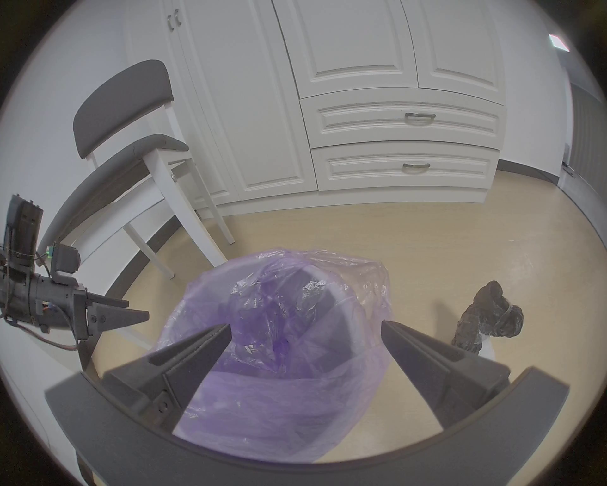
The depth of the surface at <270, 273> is 20.7 centimeters.
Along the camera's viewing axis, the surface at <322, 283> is 16.5 centimeters out.
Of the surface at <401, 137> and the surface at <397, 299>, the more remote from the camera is the surface at <401, 137>.
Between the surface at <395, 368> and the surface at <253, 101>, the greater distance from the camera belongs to the surface at <253, 101>.
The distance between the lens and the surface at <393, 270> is 41.7 centimeters.
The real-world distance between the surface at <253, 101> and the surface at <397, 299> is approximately 77.4 centimeters.
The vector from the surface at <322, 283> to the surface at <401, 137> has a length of 58.5 centimeters.
